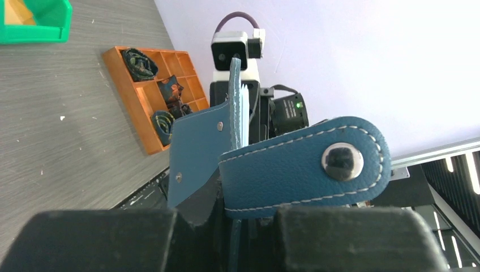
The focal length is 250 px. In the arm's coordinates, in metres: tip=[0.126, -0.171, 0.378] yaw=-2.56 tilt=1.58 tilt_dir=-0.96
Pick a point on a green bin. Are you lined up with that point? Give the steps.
Green bin: at (22, 31)
Going straight down, the gripper lands: left of the picture
Error right in the picture ≈ -0.117 m (measured in the arm's xy plane; from this camera angle, the point appears right of the landing spot)
Error up in the picture ≈ 0.289 m
Picture right, in the arm's axes = (cos(yaw), sin(yaw)) = (cos(-2.56), sin(-2.56)) = (-0.836, -0.549)
Picture up, in the arm's axes = (-sin(yaw), cos(yaw)) = (0.549, -0.836)
Move = error right × picture right + error up × picture up = -0.117 × (-0.836, -0.549) + 0.289 × (0.549, -0.836) = (0.256, -0.177) m
Goal = tip + move = (0.126, -0.171) + (0.256, -0.177) = (0.382, -0.348) m
Length of the move = √(0.256² + (-0.177)²) = 0.311 m
Lined up (within 0.02 m)? 0.311 ≥ 0.02, so no
